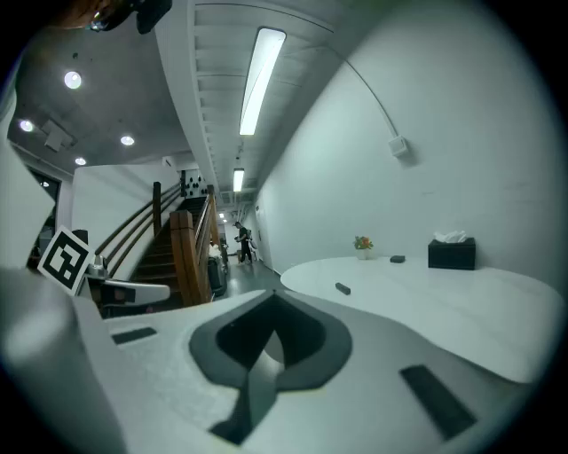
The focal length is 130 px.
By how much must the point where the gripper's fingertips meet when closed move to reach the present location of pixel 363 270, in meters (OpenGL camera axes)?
(0.435, -0.162, -0.465)

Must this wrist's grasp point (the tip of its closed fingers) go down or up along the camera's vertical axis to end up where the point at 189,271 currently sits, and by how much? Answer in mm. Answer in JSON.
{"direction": "down", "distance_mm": 310}

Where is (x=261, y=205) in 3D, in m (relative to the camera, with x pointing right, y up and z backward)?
(-0.397, 0.584, -3.510)

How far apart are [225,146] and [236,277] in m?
2.93

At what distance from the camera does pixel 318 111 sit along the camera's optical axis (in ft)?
3.25

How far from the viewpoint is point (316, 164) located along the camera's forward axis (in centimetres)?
119.6

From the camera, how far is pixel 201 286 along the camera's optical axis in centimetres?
105.5

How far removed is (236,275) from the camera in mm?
3413

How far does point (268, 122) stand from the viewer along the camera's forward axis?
1.67m

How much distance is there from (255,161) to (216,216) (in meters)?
1.53

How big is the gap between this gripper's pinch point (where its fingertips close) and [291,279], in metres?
0.61

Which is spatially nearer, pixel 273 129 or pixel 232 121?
pixel 232 121

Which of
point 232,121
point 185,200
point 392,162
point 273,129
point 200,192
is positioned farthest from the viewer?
point 200,192

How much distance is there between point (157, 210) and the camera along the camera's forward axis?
8.278ft

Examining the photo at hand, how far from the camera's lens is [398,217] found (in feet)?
1.92

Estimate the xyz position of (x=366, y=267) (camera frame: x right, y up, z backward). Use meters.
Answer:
(0.469, -0.210, -0.605)

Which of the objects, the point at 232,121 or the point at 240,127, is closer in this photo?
the point at 240,127

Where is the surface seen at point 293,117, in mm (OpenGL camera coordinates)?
(215, 1379, -1394)

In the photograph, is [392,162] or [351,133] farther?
[351,133]

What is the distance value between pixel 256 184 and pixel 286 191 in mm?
2038

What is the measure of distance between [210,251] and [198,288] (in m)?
1.56

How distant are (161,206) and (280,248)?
10.372 ft

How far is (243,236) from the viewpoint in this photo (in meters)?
4.30

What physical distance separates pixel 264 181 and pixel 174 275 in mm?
2497

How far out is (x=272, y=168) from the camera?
2.38 m

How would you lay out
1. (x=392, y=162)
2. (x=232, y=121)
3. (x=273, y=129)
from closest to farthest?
(x=392, y=162), (x=232, y=121), (x=273, y=129)

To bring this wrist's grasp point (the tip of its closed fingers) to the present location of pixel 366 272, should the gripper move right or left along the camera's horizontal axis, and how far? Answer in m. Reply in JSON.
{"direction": "right", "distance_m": 0.429}
